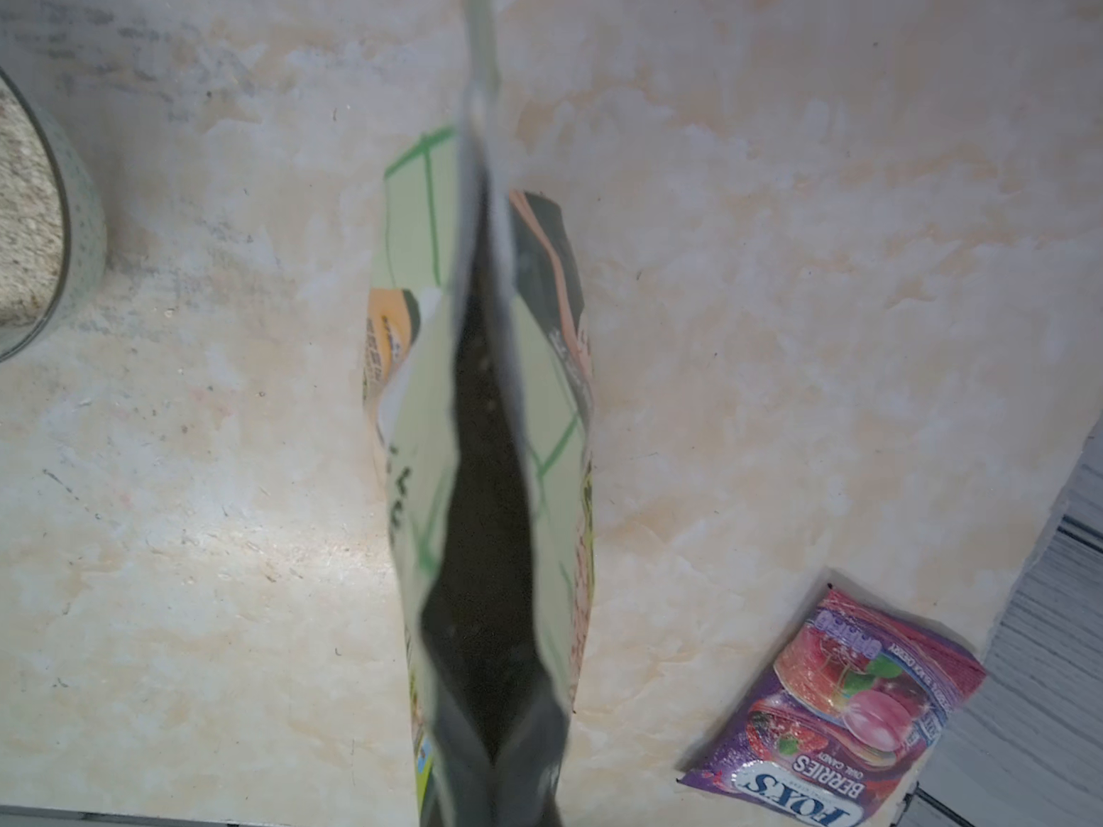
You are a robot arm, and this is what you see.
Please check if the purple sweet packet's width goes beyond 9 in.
No
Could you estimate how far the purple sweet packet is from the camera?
That's 11.4 in.
